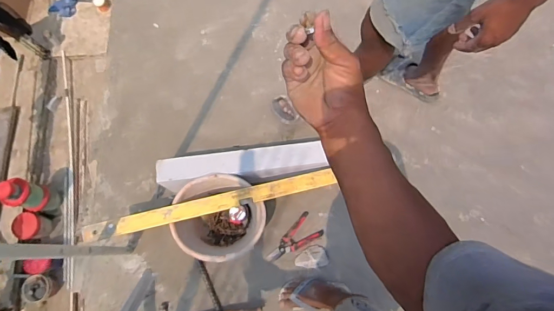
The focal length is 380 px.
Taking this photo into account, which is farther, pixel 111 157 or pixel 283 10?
pixel 283 10

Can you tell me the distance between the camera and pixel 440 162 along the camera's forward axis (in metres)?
1.43

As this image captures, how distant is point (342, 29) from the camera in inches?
67.05

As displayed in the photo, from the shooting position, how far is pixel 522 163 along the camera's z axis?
1.38m

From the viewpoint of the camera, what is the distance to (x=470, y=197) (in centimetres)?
138.9

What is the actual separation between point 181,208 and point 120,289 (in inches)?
17.48

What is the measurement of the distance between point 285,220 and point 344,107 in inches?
40.37

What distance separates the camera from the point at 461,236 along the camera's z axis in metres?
1.38

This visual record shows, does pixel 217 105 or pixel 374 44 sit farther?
pixel 217 105

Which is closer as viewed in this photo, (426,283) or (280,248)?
(426,283)

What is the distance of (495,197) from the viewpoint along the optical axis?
1.37m

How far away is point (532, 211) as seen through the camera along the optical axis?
4.396ft

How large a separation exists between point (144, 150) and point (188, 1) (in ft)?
2.31

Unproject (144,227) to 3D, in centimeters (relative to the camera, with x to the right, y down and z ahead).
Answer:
(-39.9, 21.7, 114.2)

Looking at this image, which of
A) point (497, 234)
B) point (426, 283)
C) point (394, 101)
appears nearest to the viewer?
point (426, 283)

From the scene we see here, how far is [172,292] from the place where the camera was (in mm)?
1310

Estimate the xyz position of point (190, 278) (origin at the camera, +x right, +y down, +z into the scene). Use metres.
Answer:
(-0.302, 0.428, 1.320)

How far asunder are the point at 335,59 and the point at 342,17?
143.5cm

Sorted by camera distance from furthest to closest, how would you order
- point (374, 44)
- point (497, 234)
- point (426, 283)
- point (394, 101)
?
point (394, 101) → point (497, 234) → point (374, 44) → point (426, 283)

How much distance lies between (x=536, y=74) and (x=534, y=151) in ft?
1.18

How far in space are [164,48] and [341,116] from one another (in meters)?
1.41

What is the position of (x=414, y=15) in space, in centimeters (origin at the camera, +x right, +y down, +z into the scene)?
(30.4, -30.9, 83.9)

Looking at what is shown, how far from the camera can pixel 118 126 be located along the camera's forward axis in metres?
1.49
